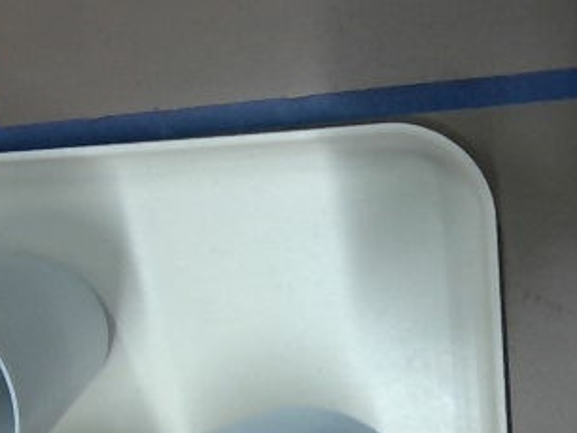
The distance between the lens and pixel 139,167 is 33 cm.
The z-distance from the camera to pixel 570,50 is 29 cm.
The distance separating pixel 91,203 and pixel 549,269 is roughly 17 cm.
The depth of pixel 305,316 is 33 cm.
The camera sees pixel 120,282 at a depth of 34 cm.
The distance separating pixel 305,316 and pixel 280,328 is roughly 1 cm.
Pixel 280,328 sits 33 cm from the camera.
